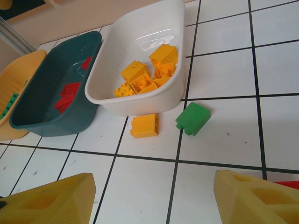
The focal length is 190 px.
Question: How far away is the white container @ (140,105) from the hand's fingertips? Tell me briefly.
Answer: Roughly 180 mm.

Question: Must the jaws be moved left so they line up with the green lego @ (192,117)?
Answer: no

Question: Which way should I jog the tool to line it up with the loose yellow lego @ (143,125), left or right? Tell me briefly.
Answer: My answer: left.

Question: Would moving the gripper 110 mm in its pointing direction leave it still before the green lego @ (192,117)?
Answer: yes

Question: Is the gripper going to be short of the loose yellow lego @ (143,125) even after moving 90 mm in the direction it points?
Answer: yes

